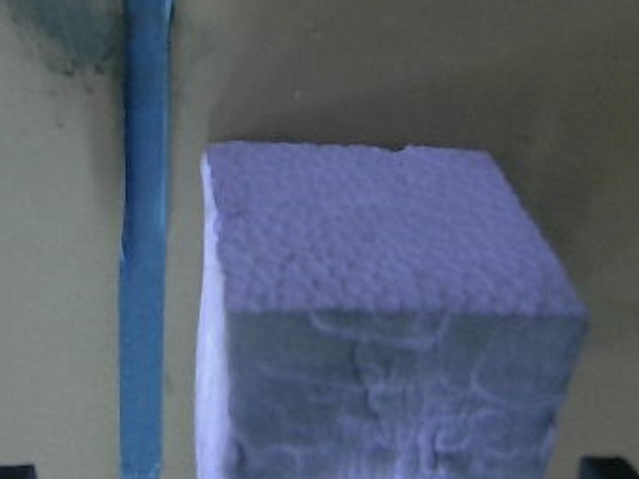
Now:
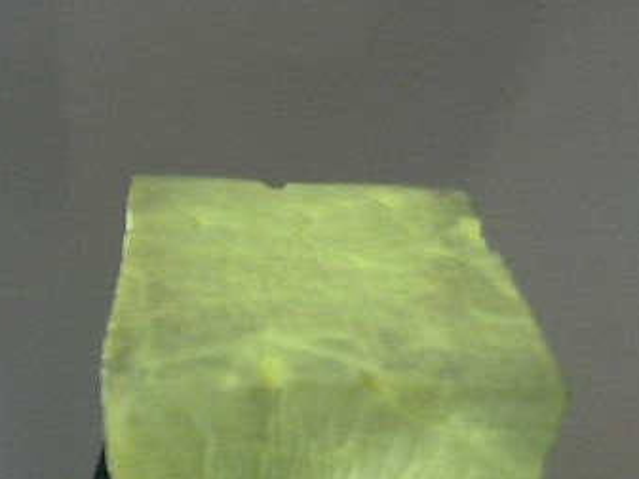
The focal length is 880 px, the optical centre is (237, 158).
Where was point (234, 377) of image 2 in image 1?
moved
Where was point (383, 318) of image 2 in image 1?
moved
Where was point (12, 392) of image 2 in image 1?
out of view
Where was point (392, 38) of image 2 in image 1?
out of view
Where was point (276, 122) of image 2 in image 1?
out of view
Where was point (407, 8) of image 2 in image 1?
out of view
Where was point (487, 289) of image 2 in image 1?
moved
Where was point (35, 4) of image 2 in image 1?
out of view
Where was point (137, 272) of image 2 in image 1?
moved
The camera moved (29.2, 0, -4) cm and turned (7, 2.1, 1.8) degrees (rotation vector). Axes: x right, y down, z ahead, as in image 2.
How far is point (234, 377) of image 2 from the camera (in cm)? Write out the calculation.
In image 1: it moved, so can't triangulate
Estimated depth: about 10.7 cm
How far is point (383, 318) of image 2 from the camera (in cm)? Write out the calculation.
In image 1: it moved, so can't triangulate
Estimated depth: about 11.7 cm
